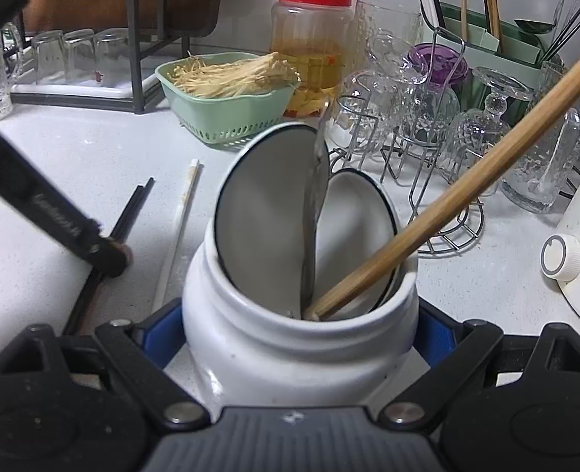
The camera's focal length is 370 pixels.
Operator: Work out how far pixel (325, 244) is from the camera's viewpoint. (Unit: cm)
Robot: 10.4 cm
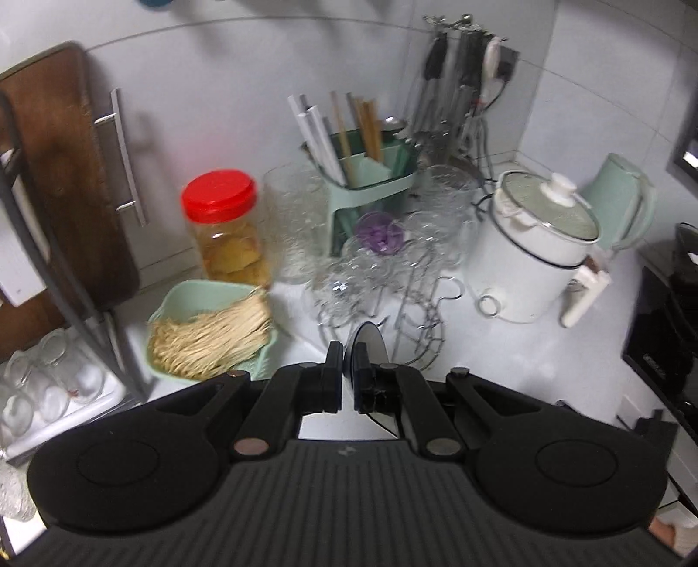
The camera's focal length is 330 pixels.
Operator: Work out how far pixel (380, 225) is from the camera's viewpoint. (Unit: cm)
Robot: 36.6 cm
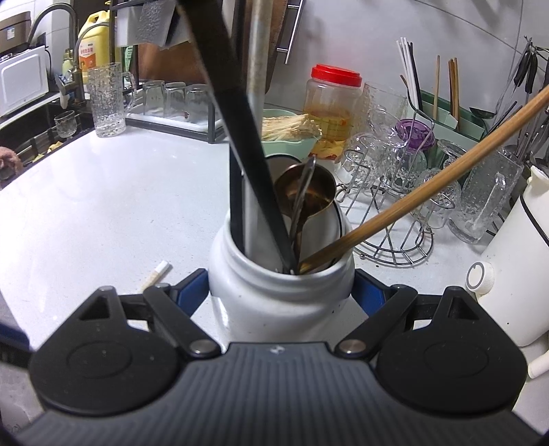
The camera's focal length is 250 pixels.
Operator: Work out how far pixel (303, 301) is from the camera's viewpoint. (Unit: cm)
Robot: 10.0 cm
